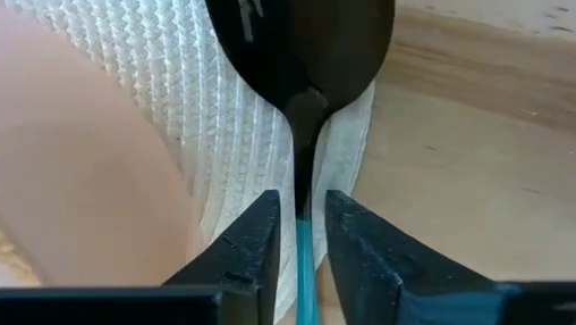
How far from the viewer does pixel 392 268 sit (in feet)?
0.217

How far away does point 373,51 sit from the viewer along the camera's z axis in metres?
0.097

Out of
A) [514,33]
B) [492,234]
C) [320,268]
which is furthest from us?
[320,268]

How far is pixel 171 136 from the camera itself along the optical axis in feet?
0.424

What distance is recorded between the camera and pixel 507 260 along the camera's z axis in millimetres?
112

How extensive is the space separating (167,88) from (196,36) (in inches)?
0.82

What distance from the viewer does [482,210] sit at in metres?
0.108

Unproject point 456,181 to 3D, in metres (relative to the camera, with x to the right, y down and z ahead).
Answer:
(0.048, 0.005, 0.106)

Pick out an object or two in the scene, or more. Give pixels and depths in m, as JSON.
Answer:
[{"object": "teal-handled spoon", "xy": [299, 24], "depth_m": 0.099}]

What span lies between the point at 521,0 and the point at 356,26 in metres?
0.038

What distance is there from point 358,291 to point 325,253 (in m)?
0.046

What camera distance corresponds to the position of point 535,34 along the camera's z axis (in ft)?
0.280

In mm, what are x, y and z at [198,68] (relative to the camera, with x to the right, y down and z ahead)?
(-28, -30, 115)

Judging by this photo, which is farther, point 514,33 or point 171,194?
point 171,194

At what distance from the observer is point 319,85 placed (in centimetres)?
10.5

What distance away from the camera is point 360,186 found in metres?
0.115

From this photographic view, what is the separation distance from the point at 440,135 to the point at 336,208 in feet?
0.116
